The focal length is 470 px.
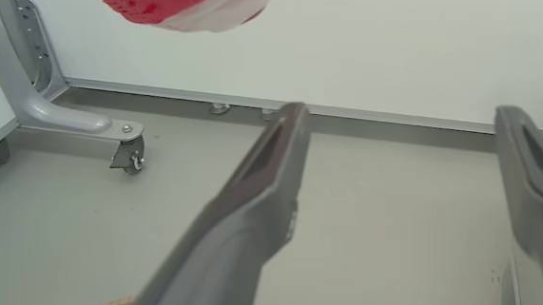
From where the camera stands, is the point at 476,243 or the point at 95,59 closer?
the point at 476,243

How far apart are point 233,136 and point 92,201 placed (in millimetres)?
248

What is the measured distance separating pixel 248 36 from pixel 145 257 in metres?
0.365

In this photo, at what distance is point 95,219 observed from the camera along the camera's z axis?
2.656 ft

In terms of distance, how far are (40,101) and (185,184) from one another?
28.0cm

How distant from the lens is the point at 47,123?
0.867 m

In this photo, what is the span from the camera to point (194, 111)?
100.1 centimetres

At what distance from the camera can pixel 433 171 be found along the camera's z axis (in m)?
0.784

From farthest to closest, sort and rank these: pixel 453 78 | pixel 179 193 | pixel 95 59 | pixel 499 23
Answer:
pixel 95 59 → pixel 179 193 → pixel 453 78 → pixel 499 23

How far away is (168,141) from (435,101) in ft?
1.623

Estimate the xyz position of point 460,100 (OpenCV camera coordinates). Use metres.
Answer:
(0.312, -0.083, 0.737)

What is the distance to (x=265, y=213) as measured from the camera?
88 millimetres

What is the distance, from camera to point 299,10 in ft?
2.407

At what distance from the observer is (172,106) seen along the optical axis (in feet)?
3.344

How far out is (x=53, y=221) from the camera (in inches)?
32.11

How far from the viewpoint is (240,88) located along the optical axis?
0.874 m

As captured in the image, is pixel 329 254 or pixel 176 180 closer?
pixel 329 254

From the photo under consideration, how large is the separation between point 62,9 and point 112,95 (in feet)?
0.761

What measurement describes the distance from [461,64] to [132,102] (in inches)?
26.81

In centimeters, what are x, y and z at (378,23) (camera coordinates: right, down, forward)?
(16.4, -20.1, 70.1)

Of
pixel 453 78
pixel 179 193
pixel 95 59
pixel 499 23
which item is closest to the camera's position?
pixel 499 23

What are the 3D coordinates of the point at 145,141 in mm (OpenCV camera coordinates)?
(-227, -25, 945)

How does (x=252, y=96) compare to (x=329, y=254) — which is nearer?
(x=329, y=254)
